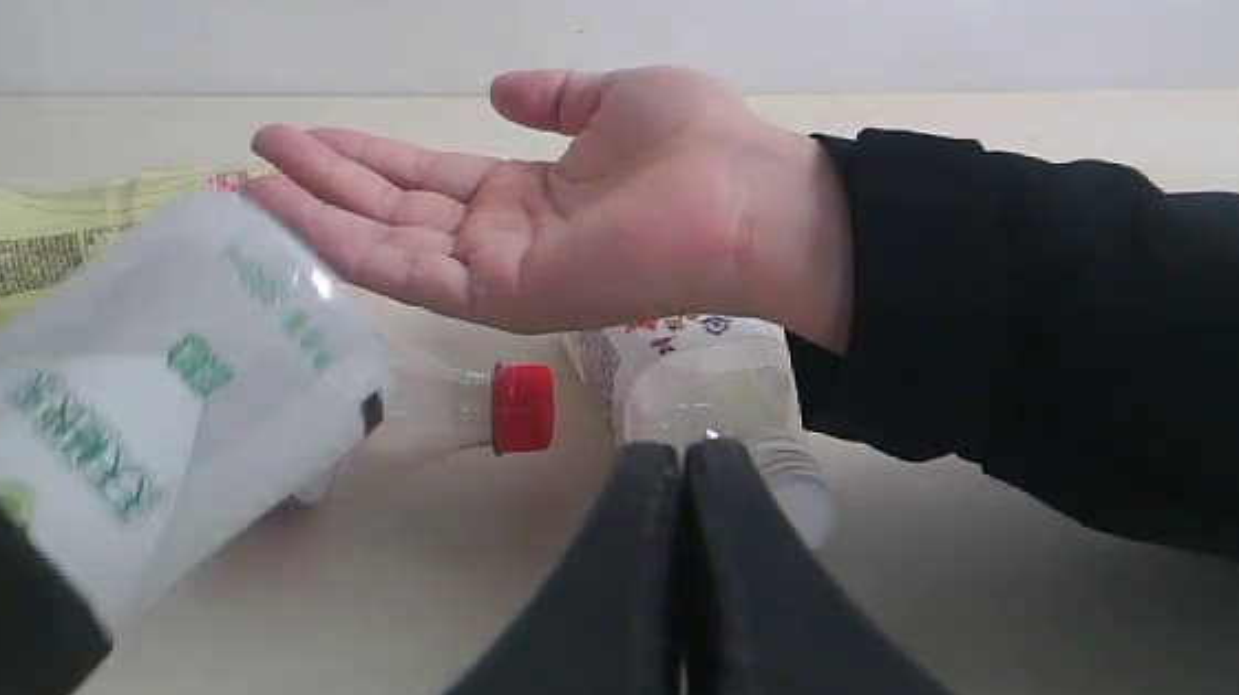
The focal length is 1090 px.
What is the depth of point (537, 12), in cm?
66.8
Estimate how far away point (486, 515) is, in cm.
39.0
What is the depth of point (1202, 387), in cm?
24.7
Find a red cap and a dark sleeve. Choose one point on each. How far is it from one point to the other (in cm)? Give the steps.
Red cap: at (520, 409), depth ≈ 36.1 cm
Dark sleeve: at (1070, 329), depth ≈ 25.3 cm
Offset across the image ≈ 14.7 cm
Depth offset = 36.1 - 25.3 = 10.8 cm
Straight-line distance = √(offset across the image² + depth offset²) = √(14.7² + 10.8²) = 18.2 cm
